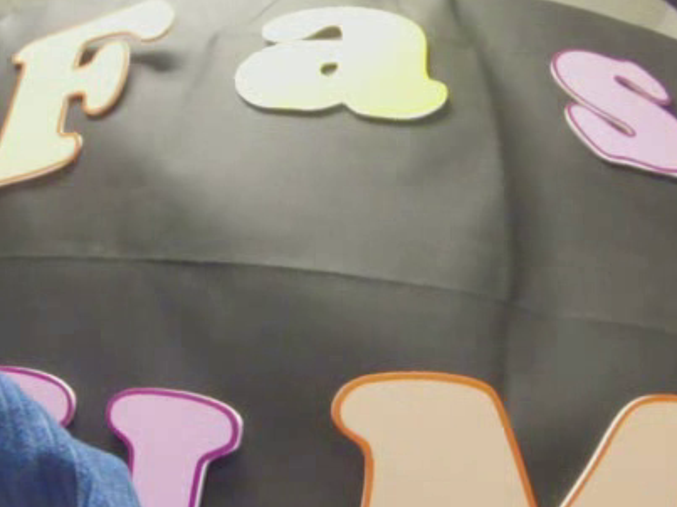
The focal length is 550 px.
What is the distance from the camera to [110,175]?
0.53 m

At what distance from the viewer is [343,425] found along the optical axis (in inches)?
14.53

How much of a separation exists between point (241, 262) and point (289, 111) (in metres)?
0.21

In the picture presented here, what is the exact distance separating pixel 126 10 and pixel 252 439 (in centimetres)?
69.5

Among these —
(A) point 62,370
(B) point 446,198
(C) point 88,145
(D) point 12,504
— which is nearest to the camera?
(D) point 12,504

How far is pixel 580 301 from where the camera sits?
1.459 ft

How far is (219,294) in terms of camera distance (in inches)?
17.76

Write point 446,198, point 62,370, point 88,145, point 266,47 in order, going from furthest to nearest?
point 266,47 > point 88,145 > point 446,198 > point 62,370

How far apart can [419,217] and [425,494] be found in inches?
10.40

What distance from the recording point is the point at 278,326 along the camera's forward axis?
434 millimetres

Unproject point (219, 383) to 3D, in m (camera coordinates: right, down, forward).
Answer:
(-0.096, 0.120, 0.412)

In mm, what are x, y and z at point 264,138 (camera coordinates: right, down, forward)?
(-68, -136, 541)

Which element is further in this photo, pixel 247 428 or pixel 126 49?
pixel 126 49

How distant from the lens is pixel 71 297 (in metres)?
0.46

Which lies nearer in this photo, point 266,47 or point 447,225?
point 447,225

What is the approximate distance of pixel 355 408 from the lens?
1.221 feet

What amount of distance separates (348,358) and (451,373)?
0.275 ft

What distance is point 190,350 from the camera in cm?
42.8

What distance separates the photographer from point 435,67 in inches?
23.56

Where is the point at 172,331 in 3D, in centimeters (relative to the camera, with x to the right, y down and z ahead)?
(-14.3, 7.5, 43.8)

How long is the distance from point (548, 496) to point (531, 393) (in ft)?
0.30

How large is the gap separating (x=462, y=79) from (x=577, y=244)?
24.8 centimetres

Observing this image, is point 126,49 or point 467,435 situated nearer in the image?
point 467,435
